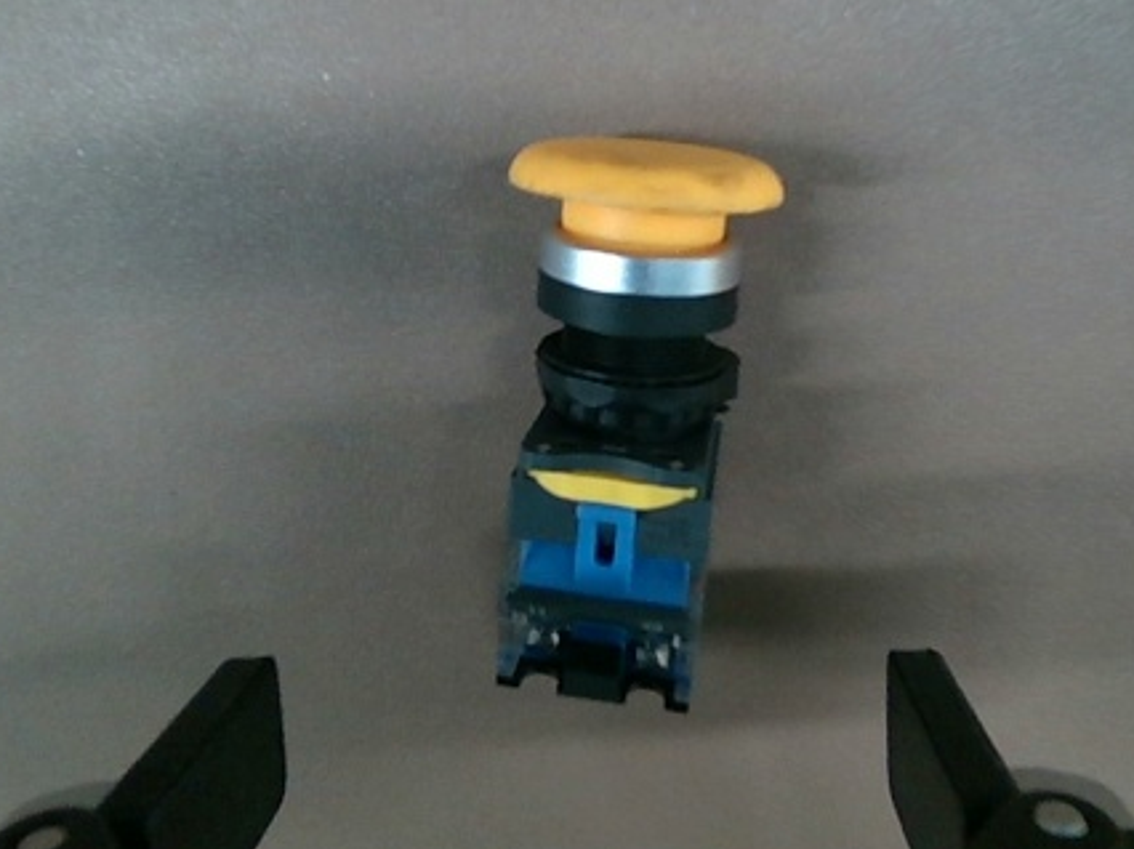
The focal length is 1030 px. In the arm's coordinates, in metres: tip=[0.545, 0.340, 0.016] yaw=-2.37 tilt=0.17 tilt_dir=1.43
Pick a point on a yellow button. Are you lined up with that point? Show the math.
Yellow button: at (642, 198)
Spot straight below the gripper: (585, 671)
Error right in the picture ≈ 0.012 m
Error up in the picture ≈ 0.077 m
Picture right, in the arm's axes = (cos(yaw), sin(yaw)) = (cos(-2.37), sin(-2.37)) = (-0.717, -0.697)
Picture up, in the arm's axes = (-sin(yaw), cos(yaw)) = (0.697, -0.717)
Move = error right × picture right + error up × picture up = 0.012 × (-0.717, -0.697) + 0.077 × (0.697, -0.717) = (0.045, -0.064) m
Goal = tip + move = (0.545, 0.340) + (0.045, -0.064) = (0.590, 0.276) m
Distance to move = √(0.045² + (-0.064)²) = 0.078 m
Lined up (within 0.02 m)? 0.078 ≥ 0.02, so no
